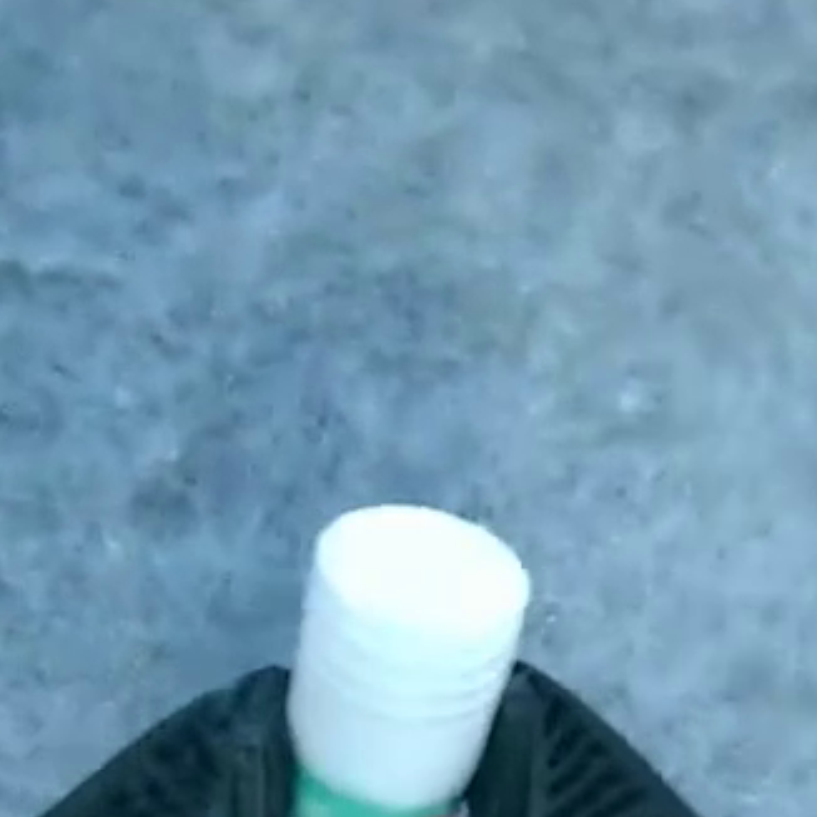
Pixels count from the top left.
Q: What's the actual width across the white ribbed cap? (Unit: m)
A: 0.02 m.
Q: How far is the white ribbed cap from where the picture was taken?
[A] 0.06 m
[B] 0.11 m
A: B
